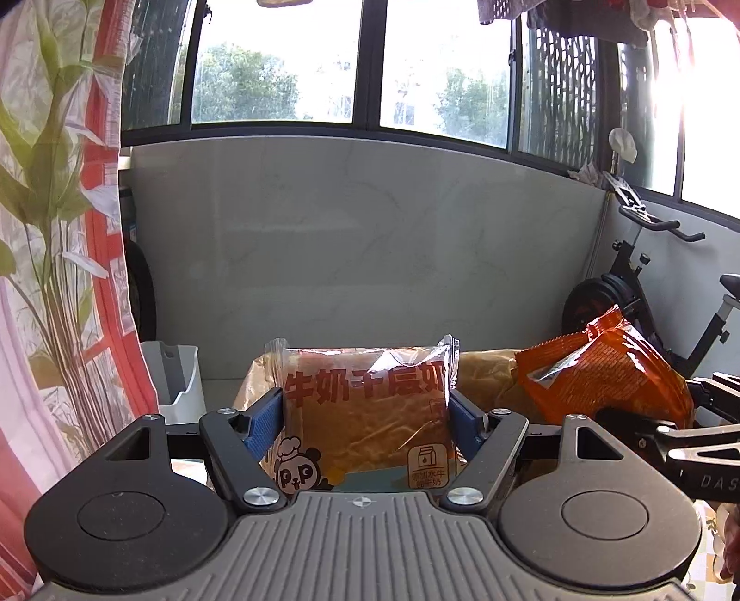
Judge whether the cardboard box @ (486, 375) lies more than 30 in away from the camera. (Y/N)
N
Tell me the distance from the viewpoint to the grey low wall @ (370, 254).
approximately 52.9 in
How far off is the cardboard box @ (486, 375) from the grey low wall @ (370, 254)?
approximately 43.1 in
